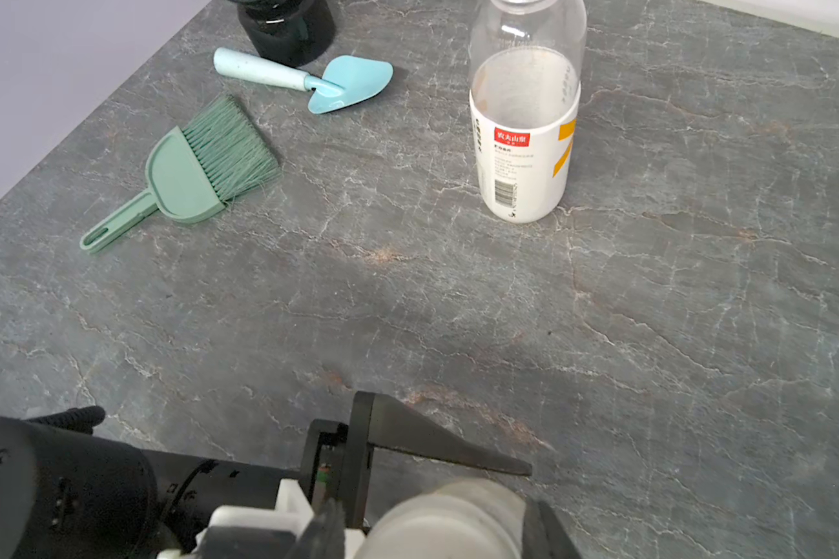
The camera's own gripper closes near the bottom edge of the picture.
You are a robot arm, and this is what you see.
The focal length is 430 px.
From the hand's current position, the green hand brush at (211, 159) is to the left.
